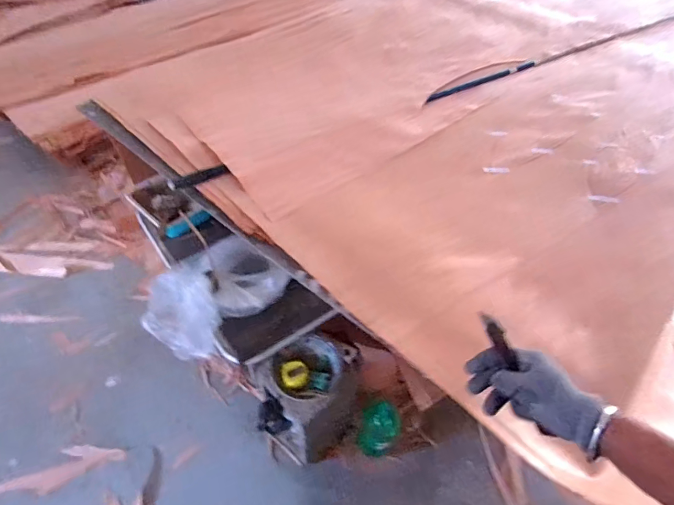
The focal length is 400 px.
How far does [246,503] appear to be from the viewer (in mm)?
1186

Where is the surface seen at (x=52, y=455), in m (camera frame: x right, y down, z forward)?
(-0.877, 0.625, 1.198)

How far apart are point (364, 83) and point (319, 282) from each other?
0.723 meters

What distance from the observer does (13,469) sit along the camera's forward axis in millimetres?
1178

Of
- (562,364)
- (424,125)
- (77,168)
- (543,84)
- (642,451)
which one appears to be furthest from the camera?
(77,168)

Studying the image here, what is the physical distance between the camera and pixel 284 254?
0.705m

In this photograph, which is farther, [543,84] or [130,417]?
[130,417]

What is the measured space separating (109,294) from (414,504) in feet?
4.428

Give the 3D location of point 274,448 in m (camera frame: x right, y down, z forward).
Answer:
(-0.196, 0.616, 1.244)

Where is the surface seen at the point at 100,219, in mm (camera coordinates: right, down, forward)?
(-1092, -153, 1799)

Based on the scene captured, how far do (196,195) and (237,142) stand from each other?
6.68 inches

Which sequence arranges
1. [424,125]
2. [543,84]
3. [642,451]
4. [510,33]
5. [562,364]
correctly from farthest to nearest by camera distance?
[510,33], [543,84], [424,125], [562,364], [642,451]

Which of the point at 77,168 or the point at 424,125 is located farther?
the point at 77,168

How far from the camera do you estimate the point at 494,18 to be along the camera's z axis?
4.413 feet

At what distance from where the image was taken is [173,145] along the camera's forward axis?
0.888 meters

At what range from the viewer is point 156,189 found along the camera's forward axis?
965 millimetres

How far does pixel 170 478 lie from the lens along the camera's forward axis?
3.918 ft

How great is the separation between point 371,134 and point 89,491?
4.237 ft

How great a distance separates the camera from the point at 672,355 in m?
0.729

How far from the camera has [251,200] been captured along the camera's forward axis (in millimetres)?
789

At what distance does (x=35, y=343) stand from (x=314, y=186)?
1.335 m

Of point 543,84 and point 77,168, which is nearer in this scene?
point 543,84

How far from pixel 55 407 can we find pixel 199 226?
884 millimetres
